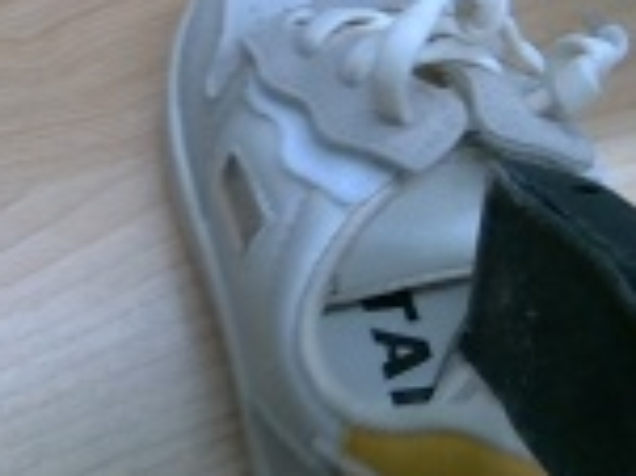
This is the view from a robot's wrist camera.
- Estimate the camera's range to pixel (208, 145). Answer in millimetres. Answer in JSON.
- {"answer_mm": 191}
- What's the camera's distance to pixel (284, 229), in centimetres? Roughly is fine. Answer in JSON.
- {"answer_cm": 16}
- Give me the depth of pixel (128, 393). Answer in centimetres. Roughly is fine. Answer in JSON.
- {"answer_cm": 19}
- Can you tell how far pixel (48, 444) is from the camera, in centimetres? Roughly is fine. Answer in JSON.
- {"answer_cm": 18}
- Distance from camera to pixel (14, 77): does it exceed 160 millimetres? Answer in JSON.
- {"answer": true}
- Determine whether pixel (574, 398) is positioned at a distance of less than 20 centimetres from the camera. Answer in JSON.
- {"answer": true}
